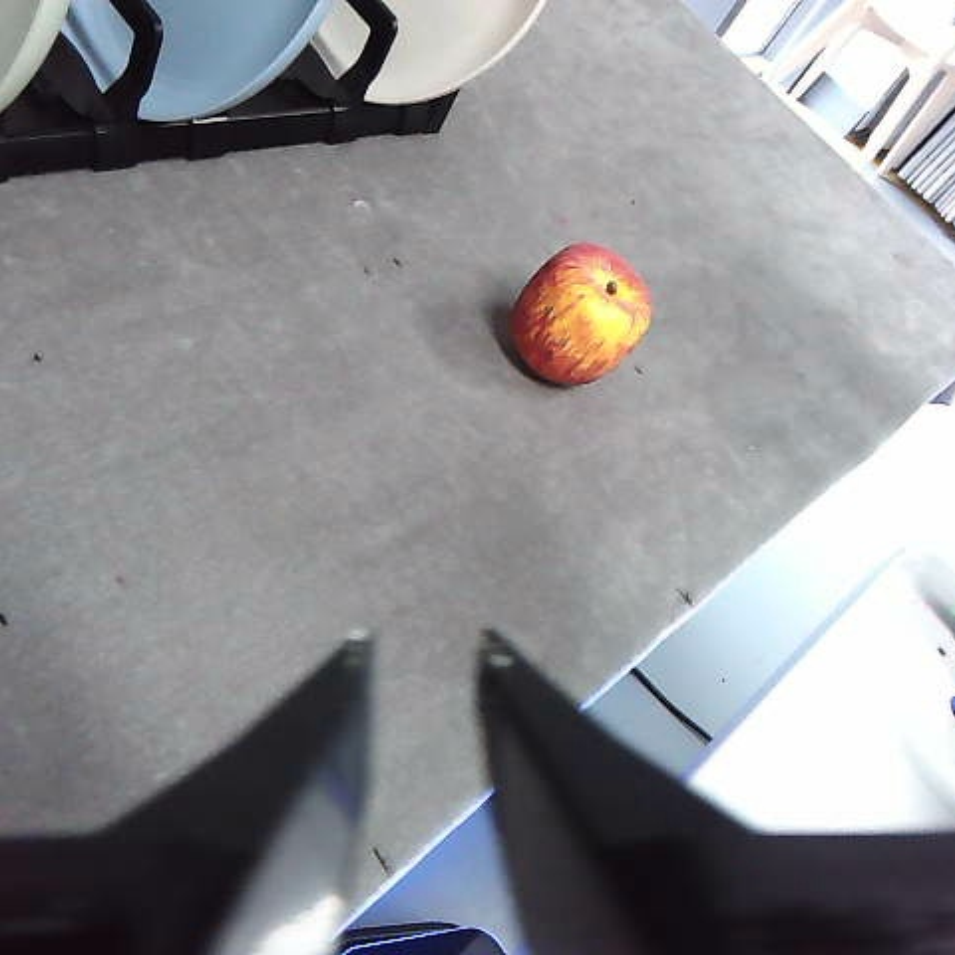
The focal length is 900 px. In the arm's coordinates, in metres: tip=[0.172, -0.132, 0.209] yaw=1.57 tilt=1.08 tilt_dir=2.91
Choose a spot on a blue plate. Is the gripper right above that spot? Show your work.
Blue plate: pixel (223, 50)
Spot straight below the gripper: (173, 953)
Offset right in the image ≈ -0.053 m, ignoring height (the point only appears right of the landing spot because of the viewpoint)
Offset up in the image ≈ 0.389 m
Image right, in the arm's axes = (cos(yaw), sin(yaw)) = (cos(1.57), sin(1.57)) = (0.001, 1.000)
Image up, in the arm's axes = (-sin(yaw), cos(yaw)) = (-1.000, 0.001)
Move = offset right × image right + offset up × image up = -0.053 × (0.001, 1.000) + 0.389 × (-1.000, 0.001) = (-0.389, -0.053) m
Target = tip + move = (0.172, -0.132) + (-0.389, -0.053) = (-0.217, -0.185) m
Distance to move = √((-0.389)² + (-0.053)²) = 0.393 m
Lined up (within 0.02 m)? 0.393 ≥ 0.02, so no
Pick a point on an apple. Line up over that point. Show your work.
Apple: pixel (581, 313)
Spot straight below the gripper: (173, 953)
Offset right in the image ≈ 0.152 m
Offset up in the image ≈ 0.302 m
Image right, in the arm's axes = (cos(yaw), sin(yaw)) = (cos(1.57), sin(1.57)) = (0.001, 1.000)
Image up, in the arm's axes = (-sin(yaw), cos(yaw)) = (-1.000, 0.001)
Move = offset right × image right + offset up × image up = 0.152 × (0.001, 1.000) + 0.302 × (-1.000, 0.001) = (-0.302, 0.152) m
Target = tip + move = (0.172, -0.132) + (-0.302, 0.152) = (-0.130, 0.020) m
Distance to move = √((-0.302)² + 0.152²) = 0.338 m
Lined up before the move (within 0.02 m)? 0.338 ≥ 0.02, so no
